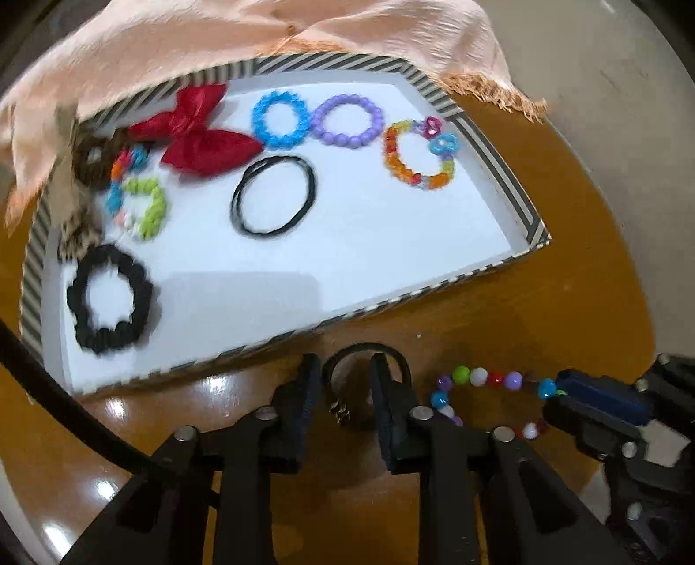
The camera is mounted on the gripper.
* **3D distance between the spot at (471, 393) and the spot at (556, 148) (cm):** 40
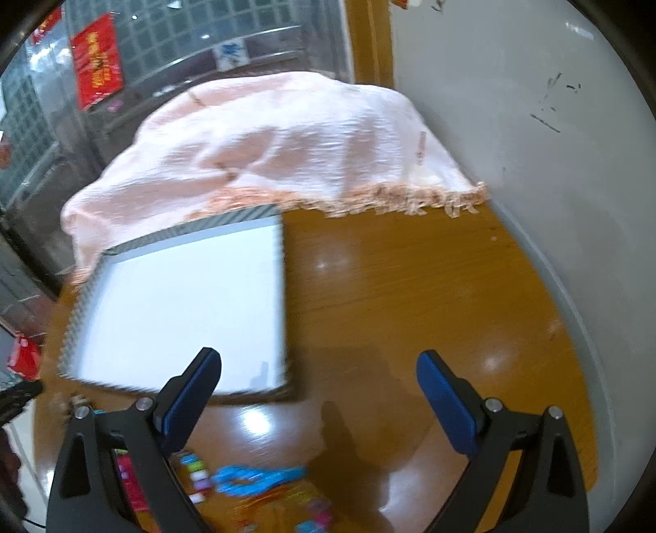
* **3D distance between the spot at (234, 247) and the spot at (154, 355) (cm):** 17
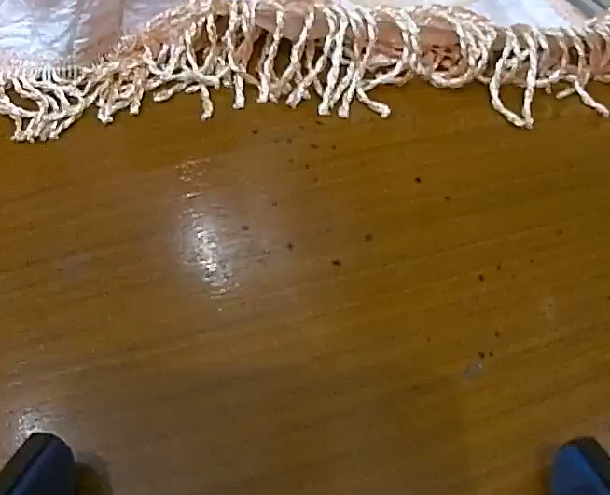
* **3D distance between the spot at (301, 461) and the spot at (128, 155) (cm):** 11
